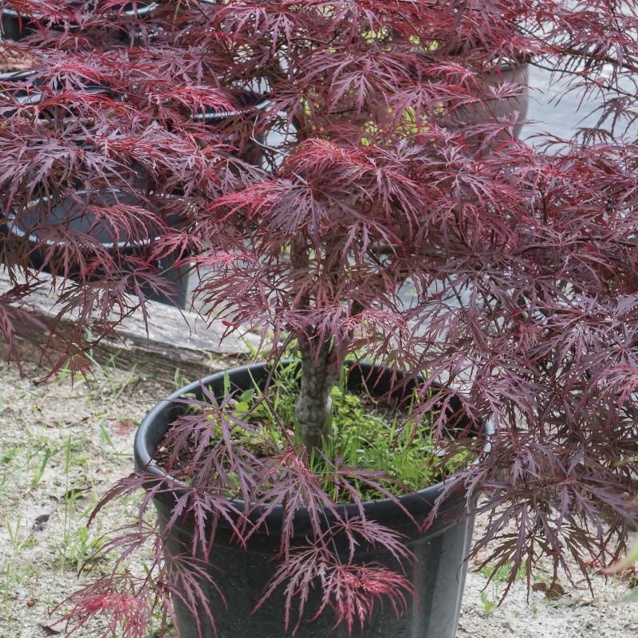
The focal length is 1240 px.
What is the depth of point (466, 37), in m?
1.509
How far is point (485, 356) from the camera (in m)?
1.322
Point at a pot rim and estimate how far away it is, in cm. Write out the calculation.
Location: (277, 509)
Endpoints: (139, 426), (455, 480)
Size in pixels = sqrt((455 - 139)**2 + (480 - 426)**2) = 321 px
Physical size ~ 38.7 cm
Distance = focal length * physical size / size in pixels = 1240 * 38.7 / 321 = 149.5 cm
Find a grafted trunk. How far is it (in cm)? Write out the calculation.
Location: (315, 393)
Endpoints: (306, 337), (311, 450)
Size in pixels = sqrt((311 - 306)**2 + (450 - 337)**2) = 113 px
Physical size ~ 15.0 cm
Distance = focal length * physical size / size in pixels = 1240 * 15.0 / 113 = 164.6 cm
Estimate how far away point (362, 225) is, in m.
1.359
